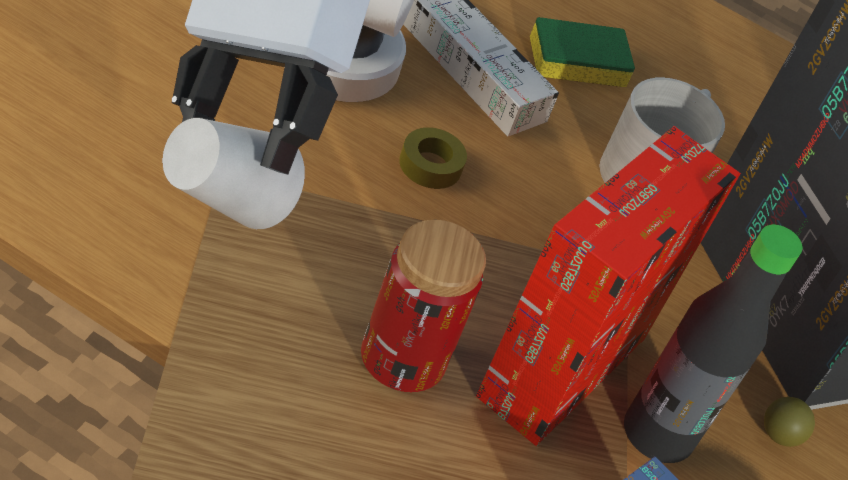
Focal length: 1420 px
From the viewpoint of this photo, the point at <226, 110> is 125 cm away.
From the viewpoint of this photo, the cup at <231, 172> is 97 cm away.
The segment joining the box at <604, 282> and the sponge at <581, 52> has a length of 48 cm.
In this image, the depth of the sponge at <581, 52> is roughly 138 cm.
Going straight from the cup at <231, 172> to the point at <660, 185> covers 30 cm.
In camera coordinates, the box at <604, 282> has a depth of 95 cm.
